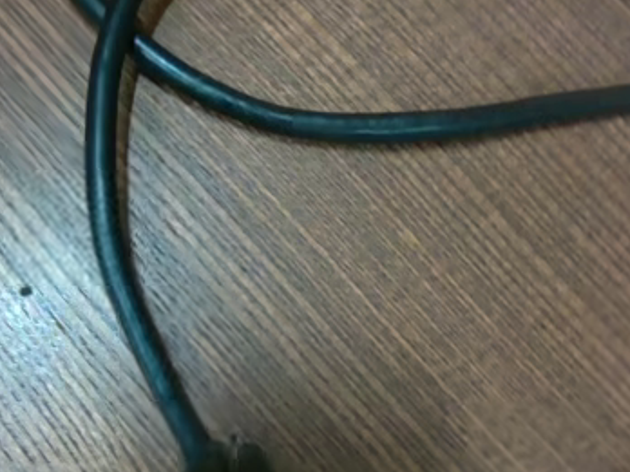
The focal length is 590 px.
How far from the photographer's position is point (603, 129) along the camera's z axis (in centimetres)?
14.9

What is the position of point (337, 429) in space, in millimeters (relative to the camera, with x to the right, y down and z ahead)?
(4, 38, 114)

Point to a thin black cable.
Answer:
(109, 226)

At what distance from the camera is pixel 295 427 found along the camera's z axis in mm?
112

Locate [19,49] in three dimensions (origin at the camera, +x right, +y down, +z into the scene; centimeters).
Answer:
(-6.2, -4.0, 11.8)

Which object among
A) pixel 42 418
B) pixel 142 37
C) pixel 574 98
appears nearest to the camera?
pixel 42 418

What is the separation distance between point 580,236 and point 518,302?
0.075 feet

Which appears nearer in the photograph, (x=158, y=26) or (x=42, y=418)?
(x=42, y=418)

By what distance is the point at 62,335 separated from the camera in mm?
105

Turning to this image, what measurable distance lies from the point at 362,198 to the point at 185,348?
0.162 feet

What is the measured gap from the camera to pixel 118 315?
0.107 meters

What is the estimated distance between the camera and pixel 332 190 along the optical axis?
0.418 ft

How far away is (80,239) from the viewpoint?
111mm

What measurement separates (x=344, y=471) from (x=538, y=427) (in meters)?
0.042

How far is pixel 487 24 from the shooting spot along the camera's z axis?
0.491ft

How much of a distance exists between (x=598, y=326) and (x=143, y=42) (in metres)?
0.115

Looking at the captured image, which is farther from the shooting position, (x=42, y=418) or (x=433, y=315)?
(x=433, y=315)

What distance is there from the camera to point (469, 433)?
0.120 meters
